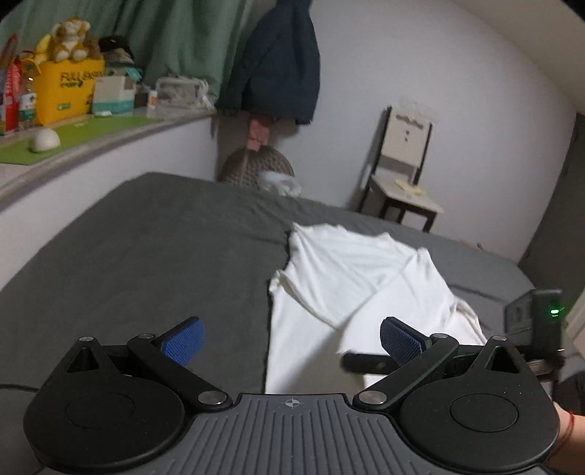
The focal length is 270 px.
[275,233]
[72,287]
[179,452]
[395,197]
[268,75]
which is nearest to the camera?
[179,452]

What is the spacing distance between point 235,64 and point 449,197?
1.775m

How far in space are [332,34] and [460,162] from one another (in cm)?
131.2

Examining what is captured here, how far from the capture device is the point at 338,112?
5.309ft

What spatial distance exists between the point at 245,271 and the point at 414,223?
5.813 feet

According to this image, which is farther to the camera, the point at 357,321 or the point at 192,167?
the point at 192,167

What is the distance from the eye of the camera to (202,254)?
1.490 ft

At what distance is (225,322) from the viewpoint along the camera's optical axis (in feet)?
1.130

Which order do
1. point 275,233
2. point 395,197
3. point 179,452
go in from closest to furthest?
point 179,452 → point 275,233 → point 395,197

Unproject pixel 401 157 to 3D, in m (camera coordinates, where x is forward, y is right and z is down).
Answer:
(1.684, 0.769, -0.654)

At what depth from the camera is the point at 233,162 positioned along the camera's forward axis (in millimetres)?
1729

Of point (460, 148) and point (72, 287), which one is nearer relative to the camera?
point (72, 287)

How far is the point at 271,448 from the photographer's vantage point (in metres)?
0.044

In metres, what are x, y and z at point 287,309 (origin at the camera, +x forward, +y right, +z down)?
(0.400, -0.002, 0.083)

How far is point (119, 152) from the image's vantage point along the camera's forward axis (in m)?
0.629

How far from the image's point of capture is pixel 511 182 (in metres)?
1.744

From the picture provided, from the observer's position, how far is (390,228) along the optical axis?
0.771 m

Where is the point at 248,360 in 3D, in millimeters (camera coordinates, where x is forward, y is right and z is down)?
(307, -48, 127)

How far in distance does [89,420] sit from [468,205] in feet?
7.988

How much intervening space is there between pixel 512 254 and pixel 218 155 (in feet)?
9.285

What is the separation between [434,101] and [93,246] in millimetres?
2054

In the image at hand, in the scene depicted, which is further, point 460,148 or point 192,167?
point 460,148

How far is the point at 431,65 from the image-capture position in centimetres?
137.7
